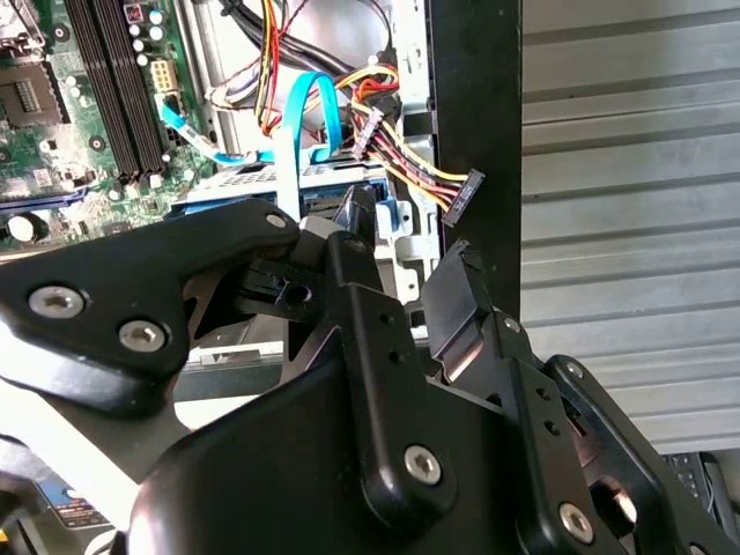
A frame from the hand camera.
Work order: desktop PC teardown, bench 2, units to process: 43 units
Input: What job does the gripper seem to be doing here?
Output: Taking apart or servicing a computer.
Input: Next: point (574, 451) or the black connector seen at (459, 194), which is closer to the camera? Format: JSON
Output: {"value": "point (574, 451)"}
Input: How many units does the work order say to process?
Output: The work order says to process 43 units.
Input: depth of point (636, 313)
I need it in cm. Round it. Format: JSON
Output: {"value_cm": 42}
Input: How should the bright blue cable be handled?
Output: Hold it by its connector and pull gently, without yanking or sharply bending the cable.
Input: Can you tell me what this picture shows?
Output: A black robotic gripper reaches into an open computer case with a green circuit board, a bright blue cable and bundles of colourful wires, next to a ridged grey surface.
